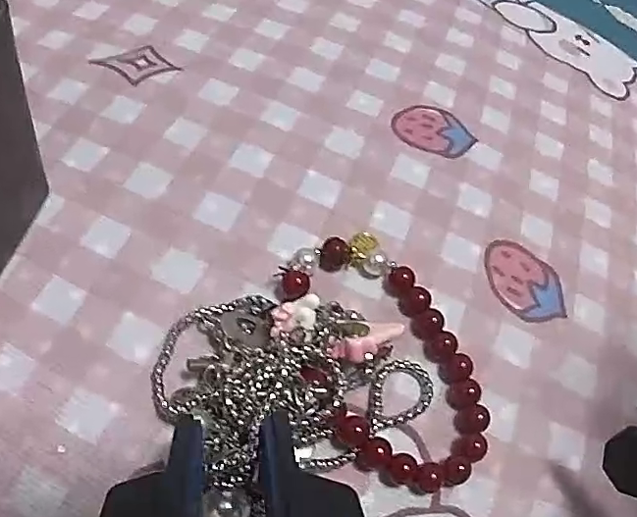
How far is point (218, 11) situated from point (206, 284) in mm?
137

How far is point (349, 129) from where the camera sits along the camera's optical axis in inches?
8.37

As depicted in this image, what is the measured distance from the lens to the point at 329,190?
19.4 centimetres

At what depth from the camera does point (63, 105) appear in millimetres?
196

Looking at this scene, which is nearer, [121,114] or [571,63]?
[121,114]

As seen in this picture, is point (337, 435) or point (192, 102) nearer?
point (337, 435)

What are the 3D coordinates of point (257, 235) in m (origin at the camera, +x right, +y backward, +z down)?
(-0.018, -0.179, -0.007)

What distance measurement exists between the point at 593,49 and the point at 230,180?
22.1cm

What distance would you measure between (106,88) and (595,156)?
0.196m

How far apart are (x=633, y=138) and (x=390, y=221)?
144mm

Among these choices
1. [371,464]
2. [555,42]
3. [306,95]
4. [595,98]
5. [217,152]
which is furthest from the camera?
[555,42]

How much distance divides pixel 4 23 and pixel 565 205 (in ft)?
0.630

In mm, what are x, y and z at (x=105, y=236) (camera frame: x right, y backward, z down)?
(-62, -169, -7)

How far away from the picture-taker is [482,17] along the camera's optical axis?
0.280 meters

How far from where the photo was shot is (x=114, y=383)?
0.475 feet

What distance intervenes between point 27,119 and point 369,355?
11.0cm

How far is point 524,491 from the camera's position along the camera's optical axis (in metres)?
0.149

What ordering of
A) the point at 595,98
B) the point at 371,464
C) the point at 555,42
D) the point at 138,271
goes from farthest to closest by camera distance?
the point at 555,42, the point at 595,98, the point at 138,271, the point at 371,464

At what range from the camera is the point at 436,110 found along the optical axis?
0.229 metres

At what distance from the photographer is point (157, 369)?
0.490ft

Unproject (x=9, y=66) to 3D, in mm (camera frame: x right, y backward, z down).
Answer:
(-73, -128, -48)

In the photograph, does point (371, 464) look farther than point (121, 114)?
No

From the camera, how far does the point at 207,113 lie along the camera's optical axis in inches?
8.06
